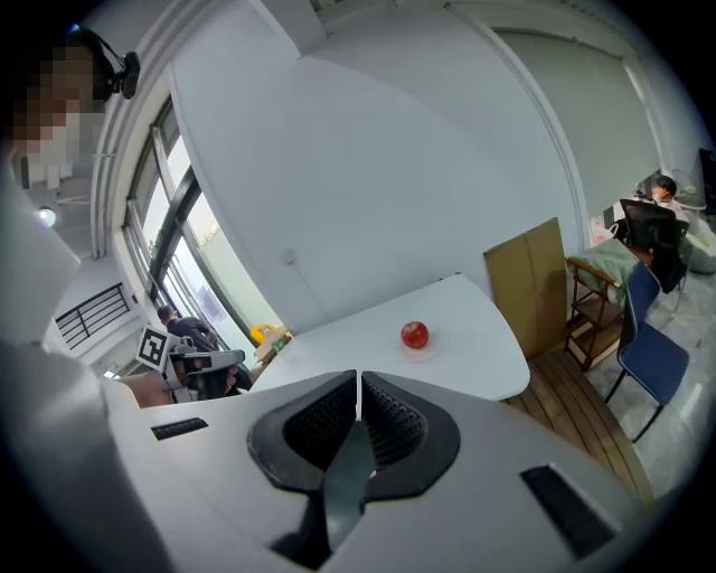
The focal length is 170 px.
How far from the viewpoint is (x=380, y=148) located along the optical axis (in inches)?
27.96

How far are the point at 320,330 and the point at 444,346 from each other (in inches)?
30.71

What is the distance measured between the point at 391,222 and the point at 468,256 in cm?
46.8

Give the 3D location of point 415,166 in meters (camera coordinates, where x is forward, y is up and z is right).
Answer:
(0.720, 0.606, 0.274)

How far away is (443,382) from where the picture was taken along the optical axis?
1.107 feet

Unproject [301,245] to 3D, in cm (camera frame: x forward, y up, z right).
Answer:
(96.4, 25.0, -35.2)

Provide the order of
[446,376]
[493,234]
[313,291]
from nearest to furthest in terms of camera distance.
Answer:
[446,376]
[493,234]
[313,291]

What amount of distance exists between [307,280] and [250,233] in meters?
0.51

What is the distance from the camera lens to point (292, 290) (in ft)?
3.56

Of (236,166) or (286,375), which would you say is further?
(236,166)

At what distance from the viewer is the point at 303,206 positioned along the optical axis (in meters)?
0.88

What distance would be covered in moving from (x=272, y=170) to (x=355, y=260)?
73.7cm

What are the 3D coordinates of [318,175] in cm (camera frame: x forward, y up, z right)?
(80.3, 60.6, -22.8)

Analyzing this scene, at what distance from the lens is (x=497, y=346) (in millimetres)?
326

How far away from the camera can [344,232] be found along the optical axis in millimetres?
899

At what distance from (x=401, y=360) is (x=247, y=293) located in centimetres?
161.3

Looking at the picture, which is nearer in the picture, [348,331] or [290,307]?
[348,331]

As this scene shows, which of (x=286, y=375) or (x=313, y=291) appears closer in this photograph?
(x=286, y=375)

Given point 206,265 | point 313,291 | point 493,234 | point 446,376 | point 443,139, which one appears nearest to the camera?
point 446,376

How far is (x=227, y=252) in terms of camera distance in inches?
53.26

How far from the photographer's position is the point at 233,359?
247 mm

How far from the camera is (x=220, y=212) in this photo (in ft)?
3.09

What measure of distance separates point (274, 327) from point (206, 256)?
3.538 feet
